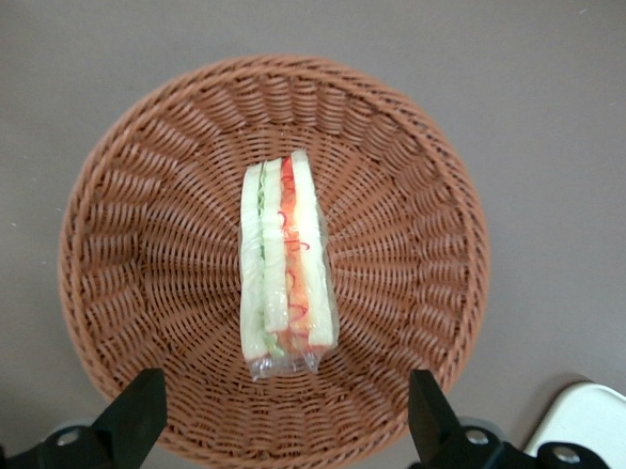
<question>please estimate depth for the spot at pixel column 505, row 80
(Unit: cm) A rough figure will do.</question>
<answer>~33cm</answer>
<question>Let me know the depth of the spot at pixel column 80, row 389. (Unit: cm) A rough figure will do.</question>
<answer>~33cm</answer>
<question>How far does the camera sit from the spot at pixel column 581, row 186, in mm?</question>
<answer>~343mm</answer>
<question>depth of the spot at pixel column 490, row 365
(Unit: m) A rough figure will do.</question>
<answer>~0.35m</answer>
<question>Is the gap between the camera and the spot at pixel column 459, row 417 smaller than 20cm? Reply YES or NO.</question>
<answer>NO</answer>
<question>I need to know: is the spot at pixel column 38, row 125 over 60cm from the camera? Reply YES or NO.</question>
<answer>NO</answer>
